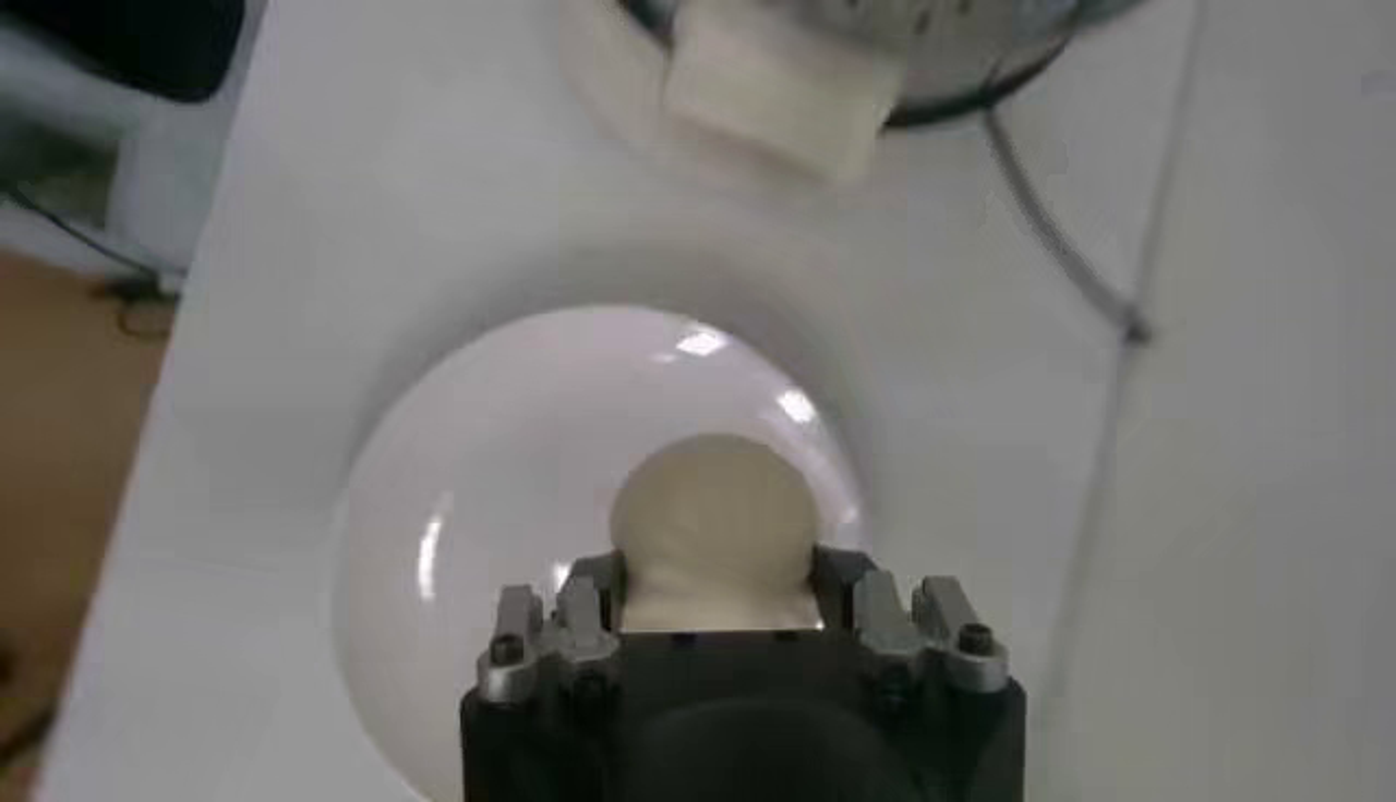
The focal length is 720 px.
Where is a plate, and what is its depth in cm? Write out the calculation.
Pixel: (459, 524)
Edge pixels: (338, 648), (784, 374)
Size in the image = √((784 - 338)² + (648 - 374)²) = 523 px
True size ≈ 29.6 cm
Distance = focal length · true size / size in the image = 720 · 29.6 / 523 = 40.7 cm
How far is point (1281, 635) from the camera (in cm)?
37.1
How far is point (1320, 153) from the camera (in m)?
0.545
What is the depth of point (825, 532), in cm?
46.2
